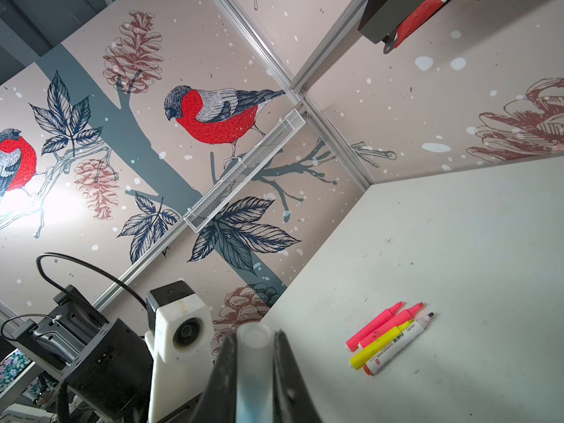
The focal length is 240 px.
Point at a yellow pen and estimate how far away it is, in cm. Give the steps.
Location: (374, 347)
Edge pixels: (351, 366), (412, 319)
Size in the image = sqrt((412 - 351)^2 + (366 - 319)^2) = 77 px
True size: about 12.0 cm
Depth = focal length * true size / size in the image = 240 * 12.0 / 77 = 37.4 cm
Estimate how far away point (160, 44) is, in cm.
72.6
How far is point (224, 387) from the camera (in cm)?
6.6
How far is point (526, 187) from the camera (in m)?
0.40
